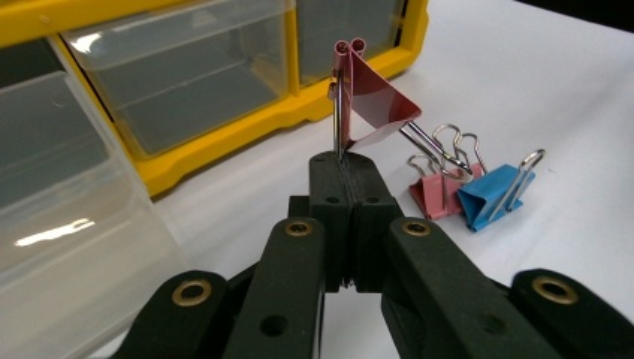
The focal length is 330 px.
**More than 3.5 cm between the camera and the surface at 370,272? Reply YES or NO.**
YES

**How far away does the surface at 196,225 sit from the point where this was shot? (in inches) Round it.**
Roughly 8 in

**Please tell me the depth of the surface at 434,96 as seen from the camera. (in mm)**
Roughly 286 mm

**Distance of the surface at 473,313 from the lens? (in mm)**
Roughly 51 mm

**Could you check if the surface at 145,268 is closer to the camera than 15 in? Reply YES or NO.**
YES

